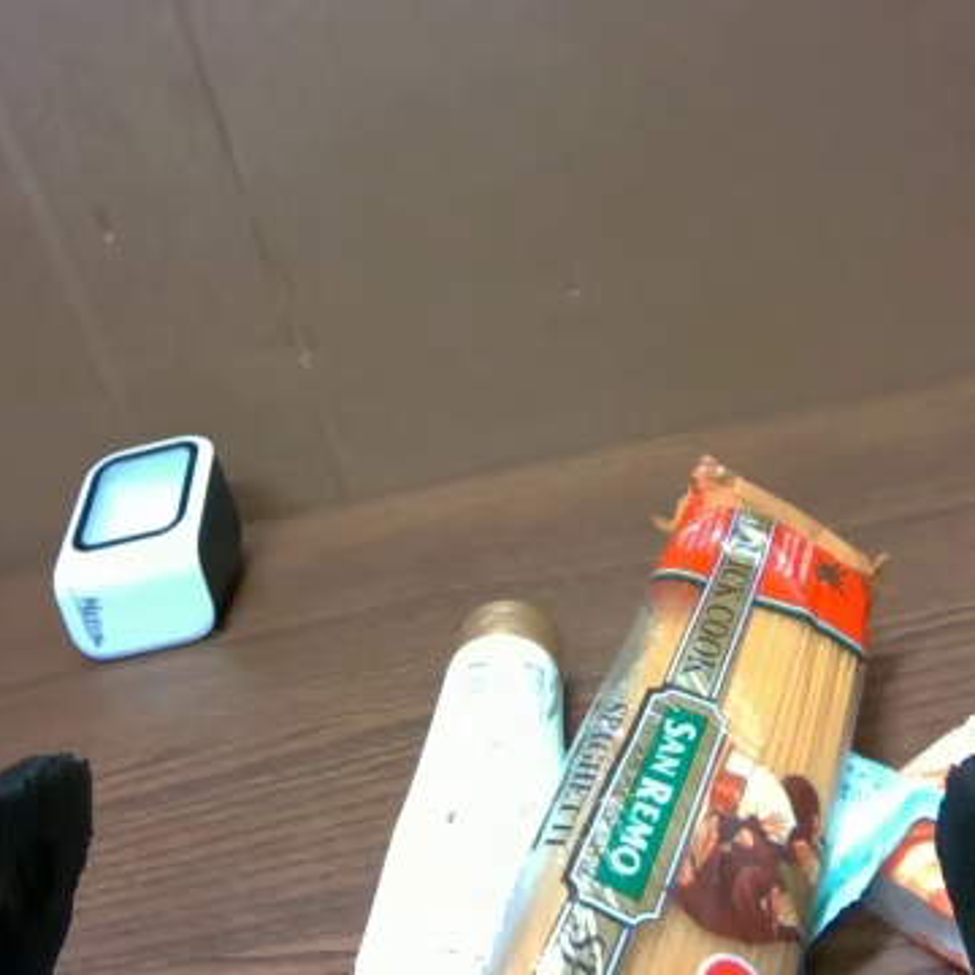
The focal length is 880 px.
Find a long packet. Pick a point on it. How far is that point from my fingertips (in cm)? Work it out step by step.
Where the fingertips would meet: pixel (505, 806), depth ~ 9.5 cm
Long packet: pixel (673, 865), depth ~ 23.2 cm
Forward = object depth - fingertip depth = 23.2 - 9.5 = 13.7 cm
Right of the fingertips ~ 4.4 cm
Down from the fingertips ~ 6.6 cm
Distance = sqrt(forward**2 + right**2 + down**2) = sqrt(13.7**2 + 4.4**2 + 6.6**2) = 15.8 cm
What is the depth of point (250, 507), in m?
0.67
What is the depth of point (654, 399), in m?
0.62
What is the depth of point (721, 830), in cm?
24.2
